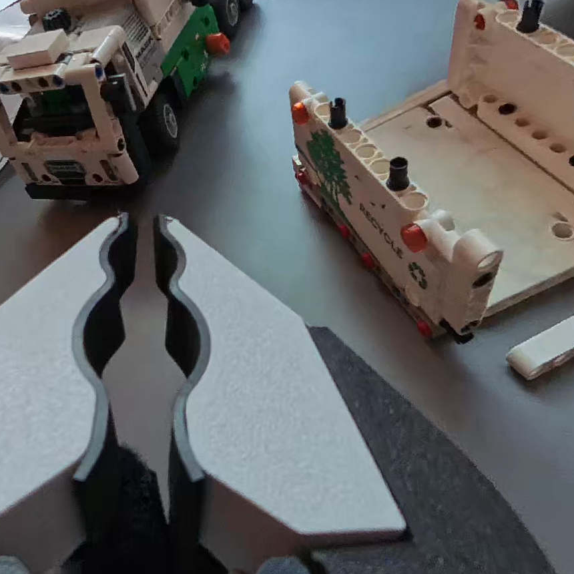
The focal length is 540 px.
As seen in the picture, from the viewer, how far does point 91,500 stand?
66 mm

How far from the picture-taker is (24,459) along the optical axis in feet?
0.216

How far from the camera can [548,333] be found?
0.180m

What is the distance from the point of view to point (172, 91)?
27.5 cm

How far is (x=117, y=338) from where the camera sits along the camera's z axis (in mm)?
108
